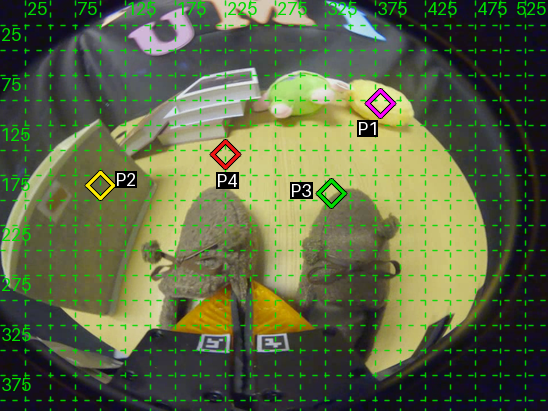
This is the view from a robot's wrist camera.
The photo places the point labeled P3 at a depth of 250 millimeters.
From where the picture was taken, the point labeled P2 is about 160 millimeters away.
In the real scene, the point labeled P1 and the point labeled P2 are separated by 532 millimeters, point to point.
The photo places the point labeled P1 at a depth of 301 millimeters.
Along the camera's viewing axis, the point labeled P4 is 320 millimeters out.
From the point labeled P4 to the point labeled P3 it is 198 millimeters.
